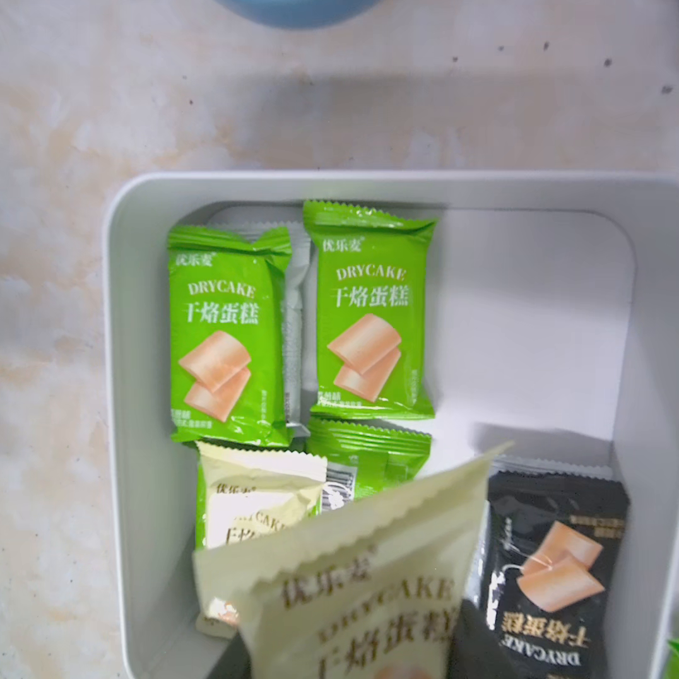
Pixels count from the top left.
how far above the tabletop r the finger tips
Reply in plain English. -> To bring its tips level with the tabletop, the hand must descend 10 cm.
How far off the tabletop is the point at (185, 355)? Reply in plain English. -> The point at (185, 355) is 4 cm above the tabletop.
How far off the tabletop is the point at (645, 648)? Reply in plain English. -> Measured up from the tabletop, the point at (645, 648) is at 5 cm.
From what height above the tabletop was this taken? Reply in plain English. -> The lens's height over the tabletop is 18 cm.
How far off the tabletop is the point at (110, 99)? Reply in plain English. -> Measured up from the tabletop, the point at (110, 99) is at 0 cm.
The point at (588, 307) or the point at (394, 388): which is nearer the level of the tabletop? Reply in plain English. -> The one that's lower is the point at (588, 307).
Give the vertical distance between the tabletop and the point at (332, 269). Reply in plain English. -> Measured up from the tabletop, the point at (332, 269) is at 2 cm.
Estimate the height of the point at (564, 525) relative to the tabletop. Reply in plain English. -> Relative to the tabletop, the height of the point at (564, 525) is 3 cm.
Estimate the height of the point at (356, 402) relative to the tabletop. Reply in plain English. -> Measured up from the tabletop, the point at (356, 402) is at 2 cm.
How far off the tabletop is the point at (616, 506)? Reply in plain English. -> Relative to the tabletop, the height of the point at (616, 506) is 3 cm.
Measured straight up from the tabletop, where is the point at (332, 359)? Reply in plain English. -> The point at (332, 359) is 2 cm above the tabletop.
